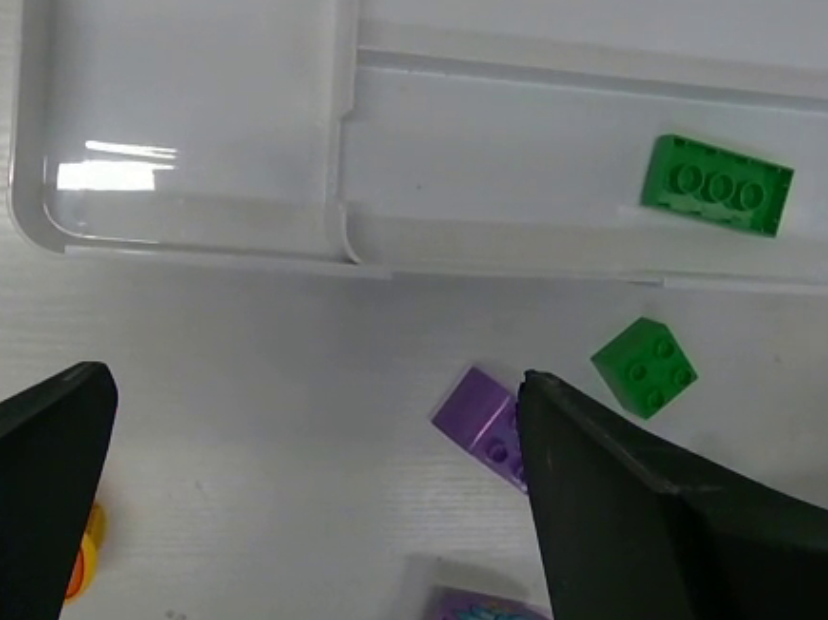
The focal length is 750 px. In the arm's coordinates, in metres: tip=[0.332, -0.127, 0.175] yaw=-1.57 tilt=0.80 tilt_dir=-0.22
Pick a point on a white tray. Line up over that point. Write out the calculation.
White tray: at (187, 65)
Where the gripper would land: (241, 299)
Gap right in the image ≈ -0.020 m
Gap up in the image ≈ 0.091 m
Image right, in the arm's axes = (cos(yaw), sin(yaw)) = (cos(-1.57), sin(-1.57)) = (0.001, -1.000)
Image up, in the arm's axes = (-sin(yaw), cos(yaw)) = (1.000, 0.001)
Move = gap right × image right + gap up × image up = -0.020 × (0.001, -1.000) + 0.091 × (1.000, 0.001) = (0.091, 0.020) m
Target = tip + move = (0.332, -0.127) + (0.091, 0.020) = (0.423, -0.107) m
Length of the move = √(0.091² + 0.020²) = 0.093 m
Lined up already (within 0.02 m)? 0.093 ≥ 0.02, so no
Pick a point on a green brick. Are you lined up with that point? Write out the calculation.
Green brick: at (714, 187)
Where the gripper would land: (241, 299)
Gap right in the image ≈ 0.205 m
Gap up in the image ≈ 0.047 m
Image right, in the arm's axes = (cos(yaw), sin(yaw)) = (cos(-1.57), sin(-1.57)) = (0.001, -1.000)
Image up, in the arm's axes = (-sin(yaw), cos(yaw)) = (1.000, 0.001)
Move = gap right × image right + gap up × image up = 0.205 × (0.001, -1.000) + 0.047 × (1.000, 0.001) = (0.047, -0.205) m
Target = tip + move = (0.332, -0.127) + (0.047, -0.205) = (0.379, -0.332) m
Length of the move = √(0.047² + (-0.205)²) = 0.210 m
Lined up (within 0.02 m)? 0.210 ≥ 0.02, so no
